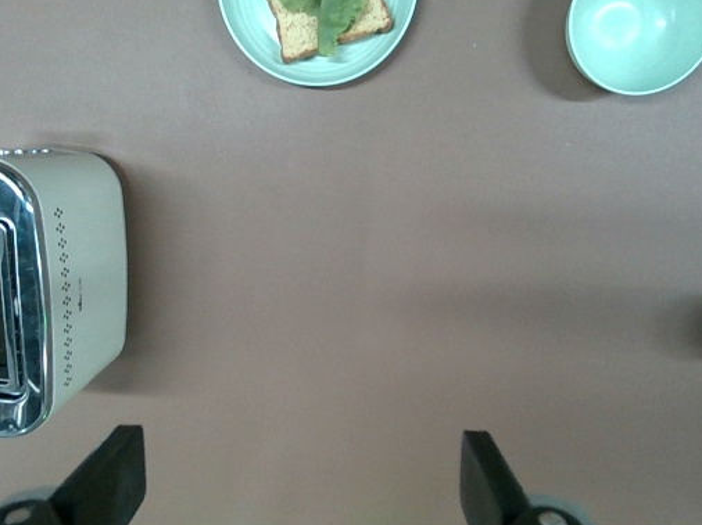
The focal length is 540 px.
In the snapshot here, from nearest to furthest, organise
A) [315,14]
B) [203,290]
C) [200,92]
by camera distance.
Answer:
[315,14] → [200,92] → [203,290]

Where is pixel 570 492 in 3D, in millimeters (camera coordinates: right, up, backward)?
(270, -283, -667)

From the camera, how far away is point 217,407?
65.5 centimetres

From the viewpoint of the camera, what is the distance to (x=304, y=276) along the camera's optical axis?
0.614m

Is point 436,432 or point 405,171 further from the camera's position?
point 436,432

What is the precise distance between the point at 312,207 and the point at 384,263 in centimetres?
10.3

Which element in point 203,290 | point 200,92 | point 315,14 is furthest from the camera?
point 203,290

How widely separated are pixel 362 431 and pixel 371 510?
0.365ft

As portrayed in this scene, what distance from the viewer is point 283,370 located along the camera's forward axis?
2.103ft

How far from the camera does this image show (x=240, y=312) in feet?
2.053

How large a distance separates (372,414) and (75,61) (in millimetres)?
521

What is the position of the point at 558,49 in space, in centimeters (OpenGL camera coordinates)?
(21.3, 21.9, -55.2)

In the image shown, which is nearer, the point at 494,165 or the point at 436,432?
the point at 494,165

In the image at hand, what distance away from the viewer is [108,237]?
54.9 centimetres

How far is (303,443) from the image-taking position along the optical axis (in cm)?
66.2

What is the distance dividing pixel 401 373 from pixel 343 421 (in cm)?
9.5

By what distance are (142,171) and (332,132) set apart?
216 millimetres

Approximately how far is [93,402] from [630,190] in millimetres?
674

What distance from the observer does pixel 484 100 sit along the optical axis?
0.565 meters

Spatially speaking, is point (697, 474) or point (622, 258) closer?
point (622, 258)

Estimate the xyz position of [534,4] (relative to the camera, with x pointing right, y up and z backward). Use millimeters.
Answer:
(186, 261, -543)

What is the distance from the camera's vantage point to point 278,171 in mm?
588

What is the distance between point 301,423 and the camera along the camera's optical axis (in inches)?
25.82
